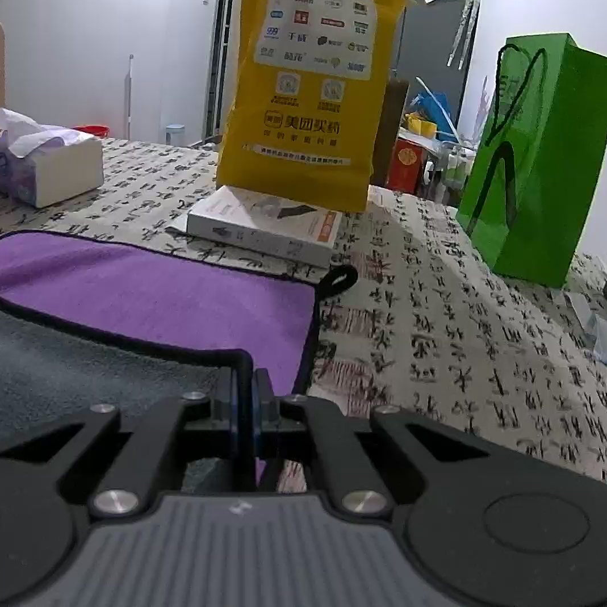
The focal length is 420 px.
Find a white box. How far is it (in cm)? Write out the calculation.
Location: (246, 218)
Edges: (193, 206), (335, 240)
Apparent size = √((335 - 193)² + (240 - 206)²) = 146 px
Physical size ≈ 13.3 cm
Depth = focal length · physical size / apparent size = 420 · 13.3 / 146 = 38.3 cm
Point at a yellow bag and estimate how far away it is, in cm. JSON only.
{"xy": [302, 124], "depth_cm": 41.9}
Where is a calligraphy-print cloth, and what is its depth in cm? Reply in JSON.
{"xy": [444, 339], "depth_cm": 28.5}
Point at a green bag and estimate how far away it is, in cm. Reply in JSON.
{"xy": [530, 187], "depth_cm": 34.8}
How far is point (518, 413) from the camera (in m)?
0.222
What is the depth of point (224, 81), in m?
3.785
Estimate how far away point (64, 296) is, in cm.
27.4
